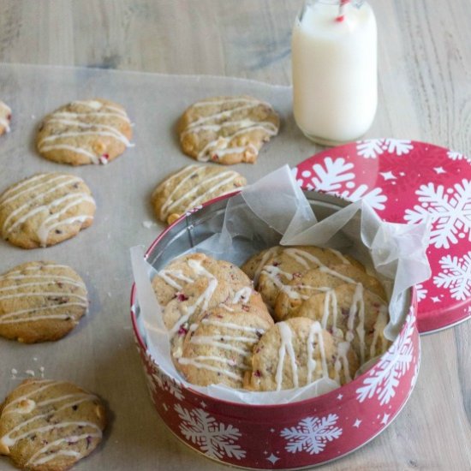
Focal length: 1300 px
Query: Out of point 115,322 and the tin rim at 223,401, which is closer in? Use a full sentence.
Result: Of point 115,322 and the tin rim at 223,401, the one in front from the camera's view is the tin rim at 223,401.
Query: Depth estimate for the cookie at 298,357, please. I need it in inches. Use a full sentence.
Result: Along the camera's viewing axis, the cookie at 298,357 is 31.7 inches out.
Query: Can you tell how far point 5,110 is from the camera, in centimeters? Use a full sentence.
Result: The range from the camera to point 5,110 is 112.2 centimeters.
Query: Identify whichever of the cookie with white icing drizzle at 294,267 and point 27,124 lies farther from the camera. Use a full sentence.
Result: Checking the cookie with white icing drizzle at 294,267 against point 27,124, the farther from the camera turns out to be point 27,124.
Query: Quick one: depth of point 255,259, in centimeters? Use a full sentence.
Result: Point 255,259 sits 90.7 centimeters from the camera.
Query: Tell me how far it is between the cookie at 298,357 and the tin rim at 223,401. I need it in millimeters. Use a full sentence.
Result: The actual distance between the cookie at 298,357 and the tin rim at 223,401 is close to 62 millimeters.
